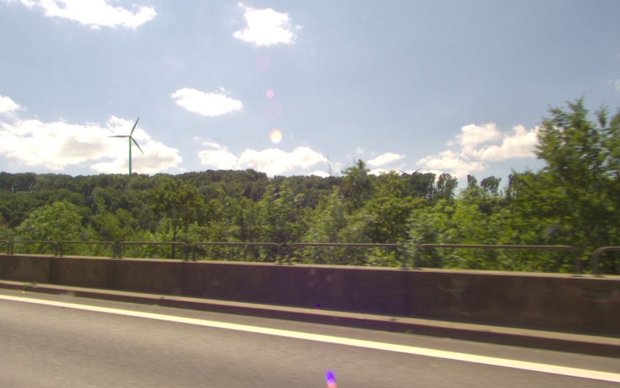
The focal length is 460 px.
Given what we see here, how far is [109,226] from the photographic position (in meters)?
27.5

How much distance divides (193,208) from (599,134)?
621 inches

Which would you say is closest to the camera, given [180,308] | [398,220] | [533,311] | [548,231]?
[533,311]

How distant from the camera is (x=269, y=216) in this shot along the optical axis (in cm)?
1674

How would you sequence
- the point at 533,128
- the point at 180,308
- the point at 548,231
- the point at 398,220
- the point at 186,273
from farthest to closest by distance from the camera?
the point at 398,220, the point at 533,128, the point at 548,231, the point at 186,273, the point at 180,308

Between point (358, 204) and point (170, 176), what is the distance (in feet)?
27.0

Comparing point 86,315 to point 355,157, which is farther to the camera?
point 355,157

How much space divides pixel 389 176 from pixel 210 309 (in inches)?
512

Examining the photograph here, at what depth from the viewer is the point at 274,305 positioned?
28.0 feet

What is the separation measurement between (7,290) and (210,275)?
6161 millimetres

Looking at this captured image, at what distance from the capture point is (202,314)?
8.29m

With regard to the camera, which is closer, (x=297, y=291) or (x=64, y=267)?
(x=297, y=291)

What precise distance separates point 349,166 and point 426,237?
30.5 ft

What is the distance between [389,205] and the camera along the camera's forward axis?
18.0 m

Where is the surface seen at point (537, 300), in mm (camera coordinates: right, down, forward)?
(3176, 1437, 6448)

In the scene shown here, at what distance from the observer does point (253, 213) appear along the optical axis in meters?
17.1

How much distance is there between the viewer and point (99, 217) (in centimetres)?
2809

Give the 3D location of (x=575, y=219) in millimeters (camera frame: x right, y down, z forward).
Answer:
(6835, 647, 12049)

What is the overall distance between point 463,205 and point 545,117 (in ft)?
27.2

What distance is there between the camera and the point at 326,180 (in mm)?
20350

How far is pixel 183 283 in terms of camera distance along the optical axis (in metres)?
9.85

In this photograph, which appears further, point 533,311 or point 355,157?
point 355,157

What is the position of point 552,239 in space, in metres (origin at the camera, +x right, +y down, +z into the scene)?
(7.25, 1.33, 13.93)
